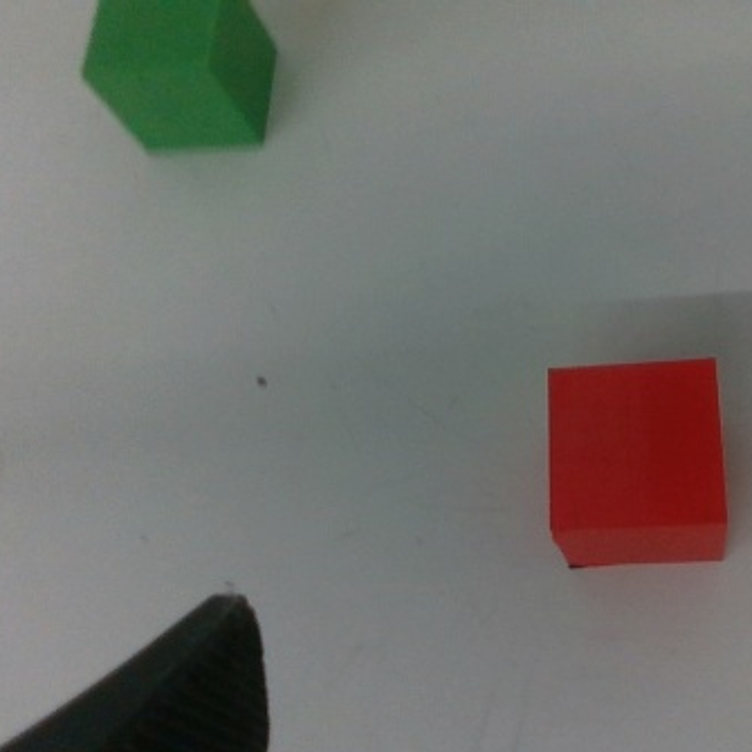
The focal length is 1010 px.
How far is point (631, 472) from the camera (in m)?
0.290
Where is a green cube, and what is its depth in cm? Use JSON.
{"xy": [180, 63], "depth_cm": 37.1}
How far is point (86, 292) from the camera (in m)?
0.396
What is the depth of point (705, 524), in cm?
28.2
